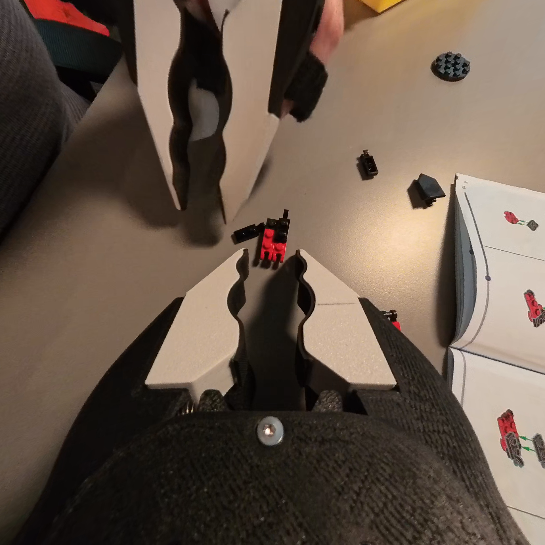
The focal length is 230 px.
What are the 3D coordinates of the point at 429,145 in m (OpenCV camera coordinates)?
(0.128, -0.103, 0.186)

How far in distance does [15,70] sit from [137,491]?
23.0 cm

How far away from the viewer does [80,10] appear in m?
0.245

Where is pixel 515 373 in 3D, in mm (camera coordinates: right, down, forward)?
(142, 59, 134)

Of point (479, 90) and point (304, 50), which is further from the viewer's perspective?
point (479, 90)

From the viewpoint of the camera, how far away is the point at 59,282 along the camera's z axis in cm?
14.8

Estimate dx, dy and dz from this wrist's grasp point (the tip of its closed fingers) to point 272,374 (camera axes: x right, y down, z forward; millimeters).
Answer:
(0, 74, -19)

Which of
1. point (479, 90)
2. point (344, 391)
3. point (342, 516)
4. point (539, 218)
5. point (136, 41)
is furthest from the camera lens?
point (479, 90)

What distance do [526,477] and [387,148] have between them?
221mm

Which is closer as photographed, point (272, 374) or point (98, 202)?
point (272, 374)

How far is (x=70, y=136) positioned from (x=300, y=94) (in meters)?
0.208

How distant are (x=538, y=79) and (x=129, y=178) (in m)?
0.370

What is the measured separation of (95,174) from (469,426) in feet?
0.794

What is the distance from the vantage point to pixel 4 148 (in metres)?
0.142

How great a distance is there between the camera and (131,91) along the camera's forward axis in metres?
0.198

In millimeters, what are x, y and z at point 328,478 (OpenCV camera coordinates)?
(11, 39, 43)

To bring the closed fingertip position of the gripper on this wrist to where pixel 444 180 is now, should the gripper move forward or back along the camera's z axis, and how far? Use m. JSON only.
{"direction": "forward", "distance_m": 0.023}

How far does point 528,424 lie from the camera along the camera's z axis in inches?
4.98

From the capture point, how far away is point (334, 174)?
177 millimetres

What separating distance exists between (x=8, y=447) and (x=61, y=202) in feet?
0.492

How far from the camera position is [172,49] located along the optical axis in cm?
10.7

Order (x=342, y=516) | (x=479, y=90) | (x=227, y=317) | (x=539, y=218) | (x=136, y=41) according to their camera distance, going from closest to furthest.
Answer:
(x=342, y=516) < (x=227, y=317) < (x=136, y=41) < (x=539, y=218) < (x=479, y=90)

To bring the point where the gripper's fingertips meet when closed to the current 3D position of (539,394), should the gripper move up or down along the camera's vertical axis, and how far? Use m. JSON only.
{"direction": "down", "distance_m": 0.083}

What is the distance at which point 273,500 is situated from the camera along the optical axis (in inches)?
1.61

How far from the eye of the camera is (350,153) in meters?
0.183

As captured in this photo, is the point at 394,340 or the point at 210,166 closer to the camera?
the point at 394,340

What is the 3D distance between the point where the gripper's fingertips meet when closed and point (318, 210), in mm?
49
